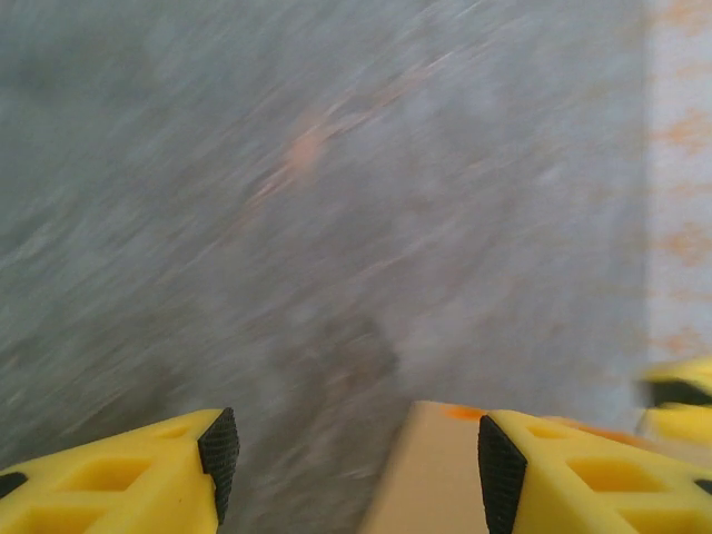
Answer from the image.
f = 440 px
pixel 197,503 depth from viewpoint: 0.07 meters
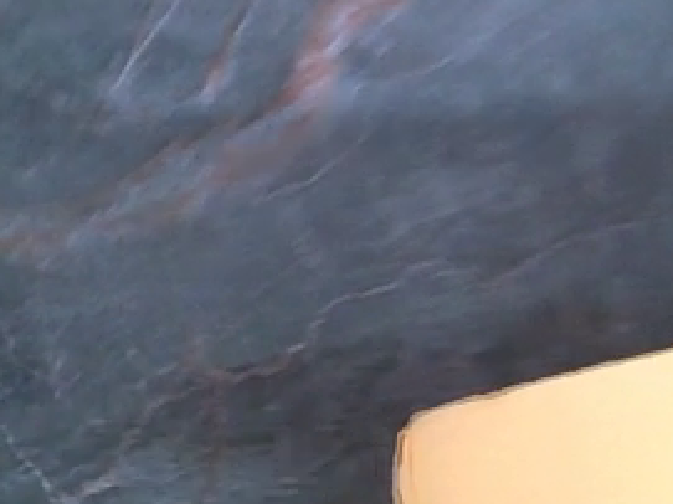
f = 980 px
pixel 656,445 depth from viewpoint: 0.13 meters
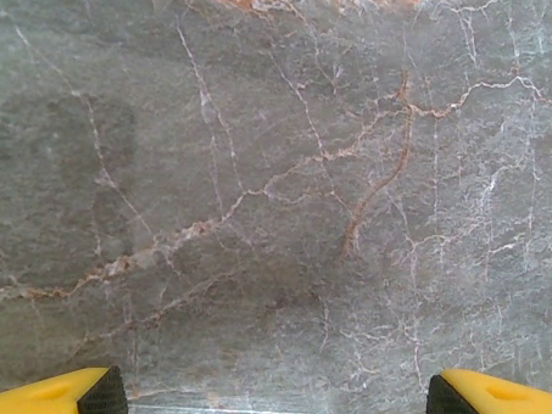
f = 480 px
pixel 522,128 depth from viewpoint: 0.13 meters
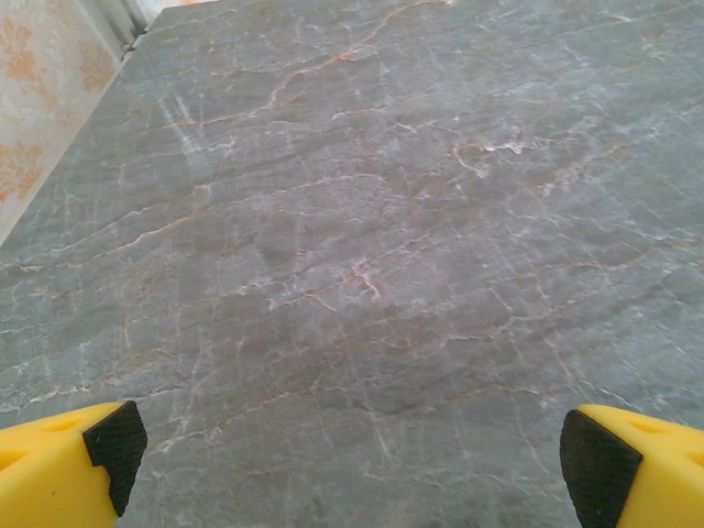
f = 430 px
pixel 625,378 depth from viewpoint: 0.16 meters
